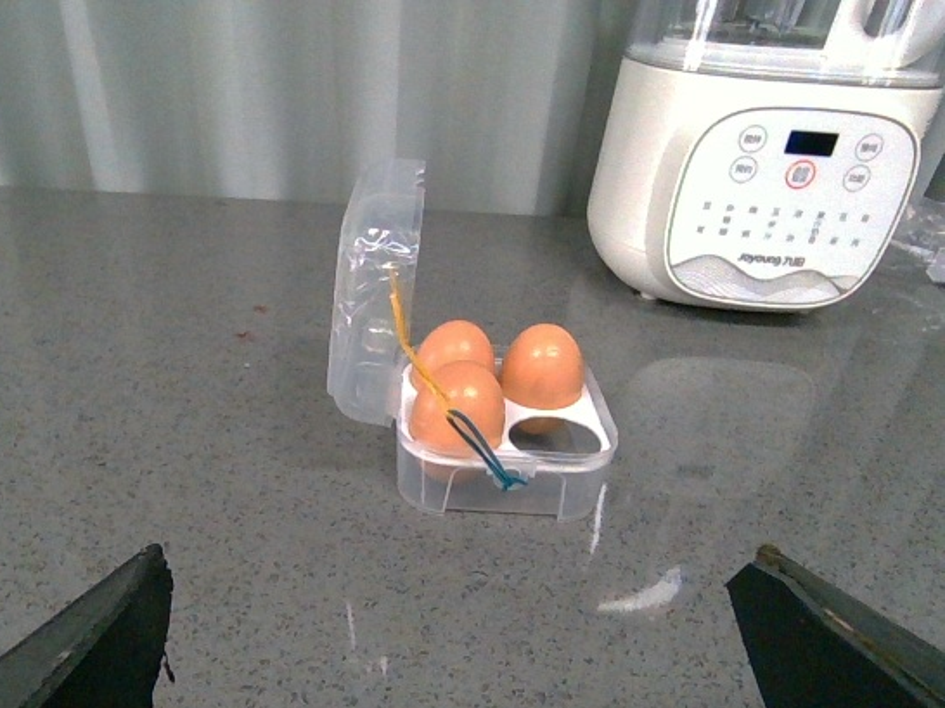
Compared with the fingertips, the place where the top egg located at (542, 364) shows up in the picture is higher.
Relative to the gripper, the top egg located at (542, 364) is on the right.
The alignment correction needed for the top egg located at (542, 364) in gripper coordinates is 6.3 cm right and 6.7 cm down.
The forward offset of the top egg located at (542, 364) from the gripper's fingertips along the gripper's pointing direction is 21.7 cm.
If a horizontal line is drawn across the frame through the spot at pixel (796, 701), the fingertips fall above it.
